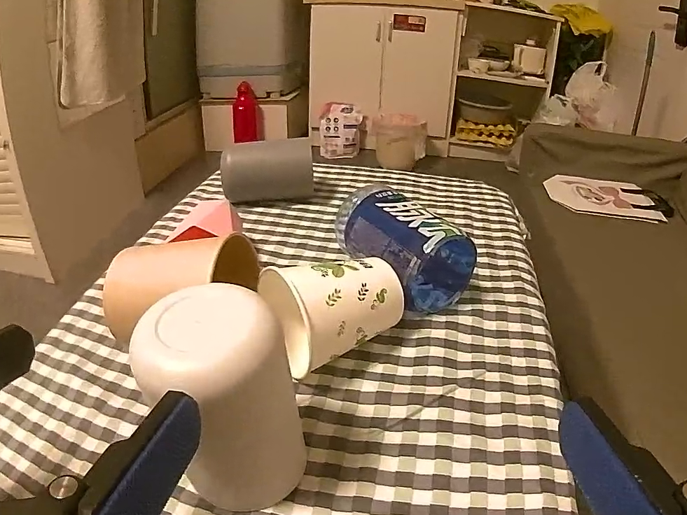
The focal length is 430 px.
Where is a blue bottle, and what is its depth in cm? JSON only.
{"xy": [434, 258], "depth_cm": 29.5}
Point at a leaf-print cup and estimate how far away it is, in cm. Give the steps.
Pixel: (332, 305)
Endpoints: (319, 261), (354, 347)
Apparent size = sqrt((354 - 319)^2 + (347 - 261)^2) = 93 px
True size ≈ 5.7 cm
Depth = focal length * true size / apparent size = 430 * 5.7 / 93 = 26.4 cm
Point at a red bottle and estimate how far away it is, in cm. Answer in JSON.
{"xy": [247, 110], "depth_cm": 182.2}
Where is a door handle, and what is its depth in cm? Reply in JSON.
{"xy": [683, 8], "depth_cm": 106.0}
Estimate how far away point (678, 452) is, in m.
0.428
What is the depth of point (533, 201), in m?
1.018
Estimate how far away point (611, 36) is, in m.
1.722
